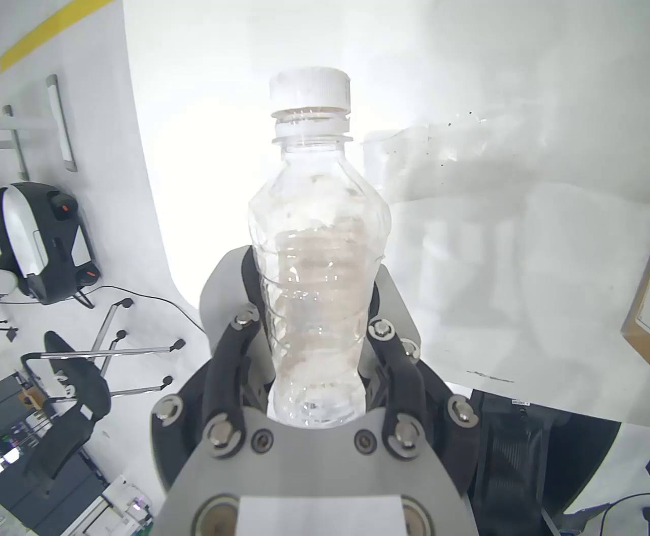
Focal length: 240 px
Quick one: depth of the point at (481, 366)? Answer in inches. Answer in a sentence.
The point at (481, 366) sits about 7.9 inches away.
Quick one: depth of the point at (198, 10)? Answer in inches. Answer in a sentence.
The point at (198, 10) sits about 7.0 inches away.
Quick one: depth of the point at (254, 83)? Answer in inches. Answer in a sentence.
The point at (254, 83) sits about 7.3 inches away.
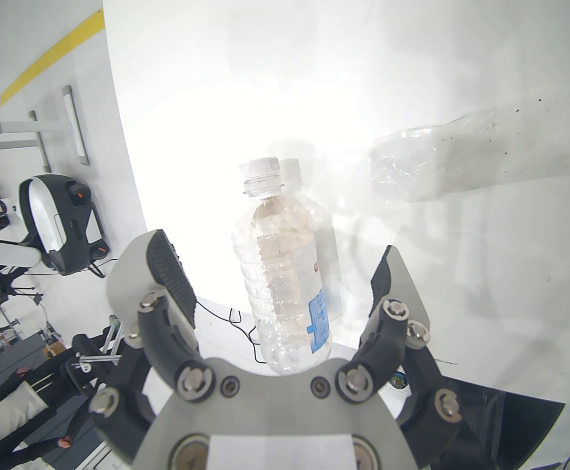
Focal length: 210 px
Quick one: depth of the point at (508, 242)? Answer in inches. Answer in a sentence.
The point at (508, 242) sits about 5.8 inches away.
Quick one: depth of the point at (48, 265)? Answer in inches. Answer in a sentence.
The point at (48, 265) sits about 53.8 inches away.
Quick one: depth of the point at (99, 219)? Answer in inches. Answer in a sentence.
The point at (99, 219) sits about 58.6 inches away.
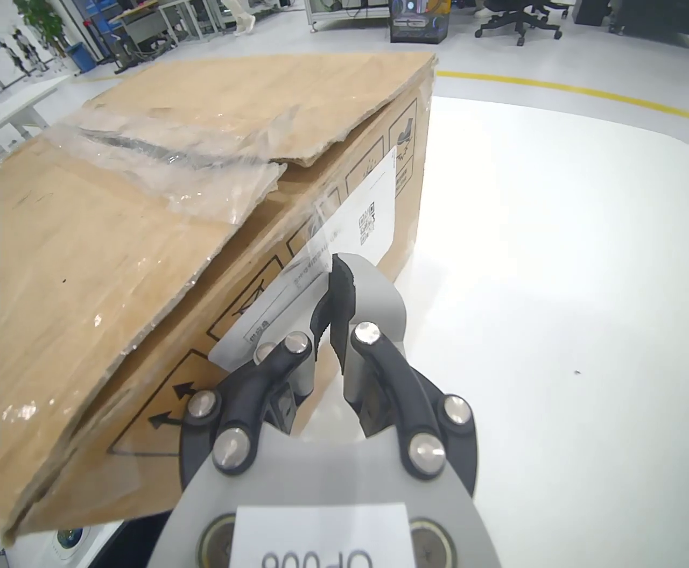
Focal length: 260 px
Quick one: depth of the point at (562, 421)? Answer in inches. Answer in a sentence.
The point at (562, 421) sits about 6.5 inches away.
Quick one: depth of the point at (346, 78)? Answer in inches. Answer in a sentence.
The point at (346, 78) sits about 4.9 inches away.
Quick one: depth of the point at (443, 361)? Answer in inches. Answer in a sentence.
The point at (443, 361) sits about 8.0 inches away.
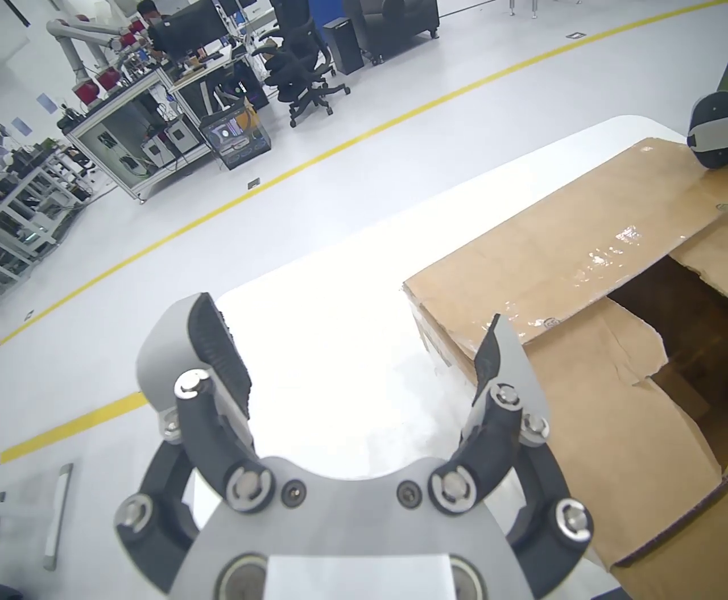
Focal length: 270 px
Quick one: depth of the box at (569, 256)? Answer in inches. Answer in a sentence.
The box at (569, 256) sits about 8.8 inches away.
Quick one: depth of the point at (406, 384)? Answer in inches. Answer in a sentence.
The point at (406, 384) sits about 14.8 inches away.
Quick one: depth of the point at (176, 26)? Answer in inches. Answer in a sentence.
The point at (176, 26) sits about 85.5 inches away.
